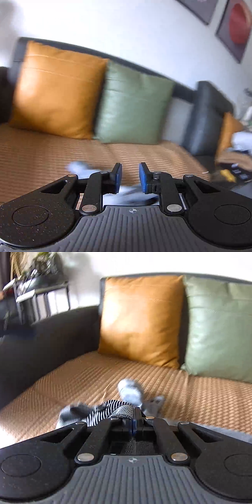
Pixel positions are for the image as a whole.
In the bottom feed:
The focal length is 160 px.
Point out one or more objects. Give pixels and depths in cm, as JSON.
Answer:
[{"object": "dark armrest", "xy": [11, 362], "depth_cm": 53.2}, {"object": "orange woven sofa seat", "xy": [214, 405], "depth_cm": 40.3}, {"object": "side shelf", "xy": [28, 291], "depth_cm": 82.2}]

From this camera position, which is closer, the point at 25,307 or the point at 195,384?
the point at 195,384

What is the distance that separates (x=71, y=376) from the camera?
640 mm

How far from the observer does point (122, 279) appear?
672mm

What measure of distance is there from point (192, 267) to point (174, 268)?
9.8cm

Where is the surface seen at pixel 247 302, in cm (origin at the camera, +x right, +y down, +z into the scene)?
(43.0, -27.2, 39.9)

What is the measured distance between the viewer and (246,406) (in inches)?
14.44

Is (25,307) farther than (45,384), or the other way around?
(25,307)

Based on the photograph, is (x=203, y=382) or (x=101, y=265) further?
(x=101, y=265)

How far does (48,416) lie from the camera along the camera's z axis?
42.8 cm

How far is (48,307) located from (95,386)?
1.137 m

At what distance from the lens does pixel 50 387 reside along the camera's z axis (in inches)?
22.62

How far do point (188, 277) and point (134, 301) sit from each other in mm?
258

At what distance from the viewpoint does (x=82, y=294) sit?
39.99 inches

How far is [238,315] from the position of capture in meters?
0.431

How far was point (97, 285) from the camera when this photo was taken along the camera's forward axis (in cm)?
91.8

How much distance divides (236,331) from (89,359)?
2.215ft

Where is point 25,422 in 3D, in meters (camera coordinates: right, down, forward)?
(-0.319, 0.140, 0.418)
